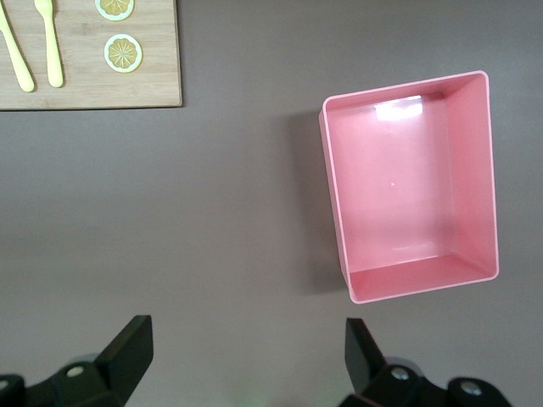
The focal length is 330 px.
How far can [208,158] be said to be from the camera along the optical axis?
1.874ft

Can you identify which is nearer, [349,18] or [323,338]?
[349,18]

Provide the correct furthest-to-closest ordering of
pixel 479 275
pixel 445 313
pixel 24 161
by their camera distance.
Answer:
pixel 445 313
pixel 24 161
pixel 479 275

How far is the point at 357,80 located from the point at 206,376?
2.034ft

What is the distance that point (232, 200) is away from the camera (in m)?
0.584

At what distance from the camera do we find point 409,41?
0.546 metres

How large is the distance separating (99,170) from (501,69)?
28.14 inches

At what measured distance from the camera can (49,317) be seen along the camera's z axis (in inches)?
24.15

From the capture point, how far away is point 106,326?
61.9 centimetres

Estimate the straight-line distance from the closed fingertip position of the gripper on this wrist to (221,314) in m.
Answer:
0.488

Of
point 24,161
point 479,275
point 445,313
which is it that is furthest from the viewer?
point 445,313

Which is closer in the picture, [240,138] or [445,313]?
[240,138]

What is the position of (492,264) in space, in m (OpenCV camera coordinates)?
(0.347, 0.094, 0.515)

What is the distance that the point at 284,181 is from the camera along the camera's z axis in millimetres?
581

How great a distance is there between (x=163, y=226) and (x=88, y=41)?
0.327m

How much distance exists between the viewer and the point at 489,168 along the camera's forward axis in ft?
1.584

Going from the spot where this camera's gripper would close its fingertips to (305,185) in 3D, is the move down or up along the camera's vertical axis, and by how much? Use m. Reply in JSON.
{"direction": "up", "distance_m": 0.095}

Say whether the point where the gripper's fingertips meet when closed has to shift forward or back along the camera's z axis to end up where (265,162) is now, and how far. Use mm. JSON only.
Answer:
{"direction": "forward", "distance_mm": 411}

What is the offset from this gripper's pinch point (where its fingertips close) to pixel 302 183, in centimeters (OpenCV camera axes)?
(6.2, -9.8, 41.9)

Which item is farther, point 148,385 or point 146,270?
point 148,385

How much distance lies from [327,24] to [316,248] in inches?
15.16

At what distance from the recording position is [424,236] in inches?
23.66

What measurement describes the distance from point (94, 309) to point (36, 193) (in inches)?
9.22

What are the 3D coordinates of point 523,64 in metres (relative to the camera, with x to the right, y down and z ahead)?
(0.426, -0.241, 0.555)

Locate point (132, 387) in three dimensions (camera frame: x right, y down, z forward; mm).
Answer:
(-55, 72, 128)

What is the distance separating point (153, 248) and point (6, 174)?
0.283m

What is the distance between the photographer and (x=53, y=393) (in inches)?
3.79
